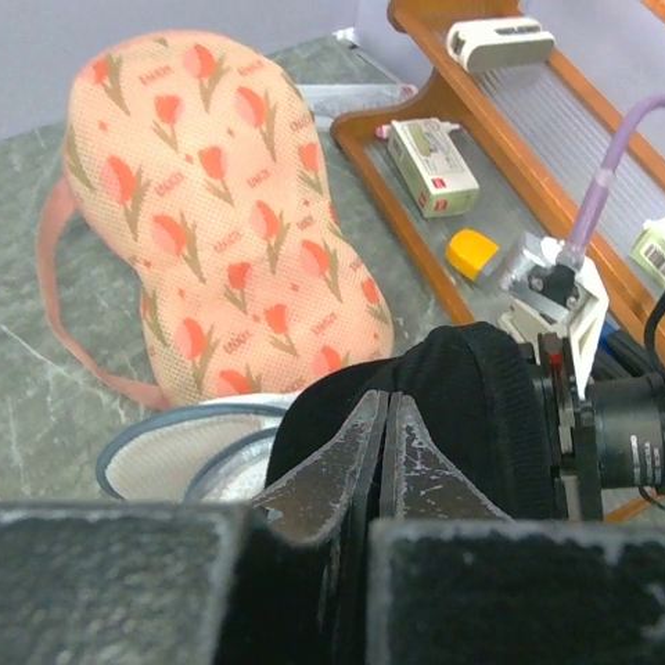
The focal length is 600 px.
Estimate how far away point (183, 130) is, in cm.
40.6
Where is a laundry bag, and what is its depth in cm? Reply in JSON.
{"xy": [191, 173], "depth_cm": 40.8}
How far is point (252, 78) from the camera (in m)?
0.43
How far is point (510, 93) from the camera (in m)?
0.54
